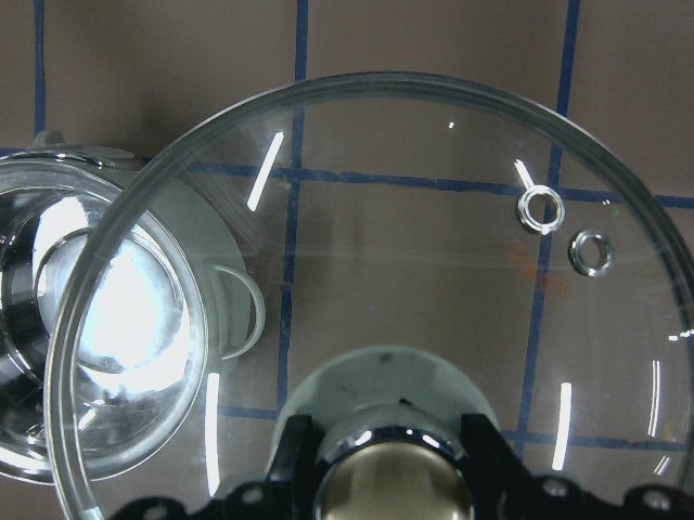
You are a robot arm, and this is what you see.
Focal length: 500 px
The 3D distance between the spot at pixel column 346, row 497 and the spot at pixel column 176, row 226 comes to 26 centimetres.
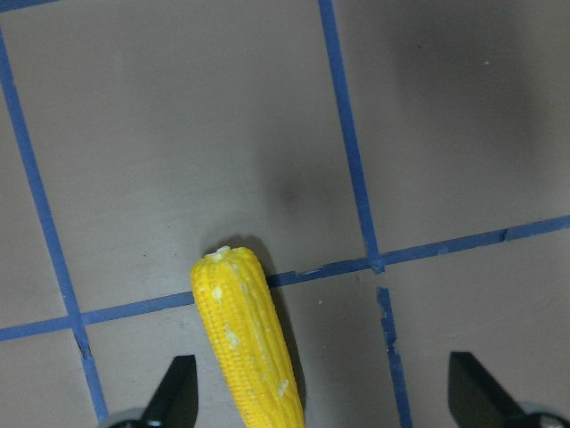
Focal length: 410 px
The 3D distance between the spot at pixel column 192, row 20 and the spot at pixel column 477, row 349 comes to 33 centimetres.
